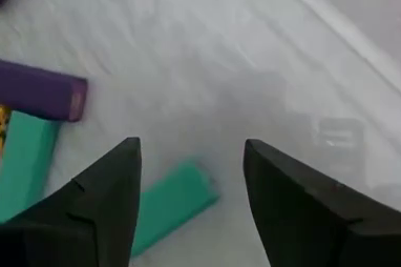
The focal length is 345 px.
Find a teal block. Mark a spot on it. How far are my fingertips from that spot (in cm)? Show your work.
Where the fingertips would meet: pixel (194, 155), depth ≈ 10.9 cm
Teal block: pixel (172, 203), depth ≈ 17.0 cm
Forward = object depth - fingertip depth = 17.0 - 10.9 = 6.1 cm
Right of the fingertips ≈ -0.5 cm
Down from the fingertips ≈ 3.4 cm
Straight-line distance = √(forward² + right² + down²) = √(6.1² + (-0.5)² + 3.4²) = 7.0 cm
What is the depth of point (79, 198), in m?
0.067
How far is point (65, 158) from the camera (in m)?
0.199
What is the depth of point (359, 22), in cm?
16.0
